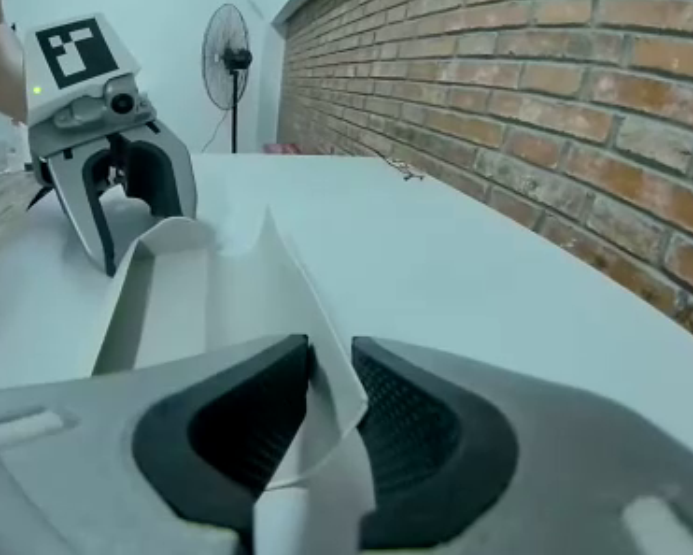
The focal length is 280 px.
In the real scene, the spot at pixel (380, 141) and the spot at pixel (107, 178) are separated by 809mm, point to point.
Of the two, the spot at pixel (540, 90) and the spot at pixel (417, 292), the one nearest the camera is the spot at pixel (417, 292).
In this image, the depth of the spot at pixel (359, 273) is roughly 235mm.
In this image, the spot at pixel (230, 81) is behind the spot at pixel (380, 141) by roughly 957mm.
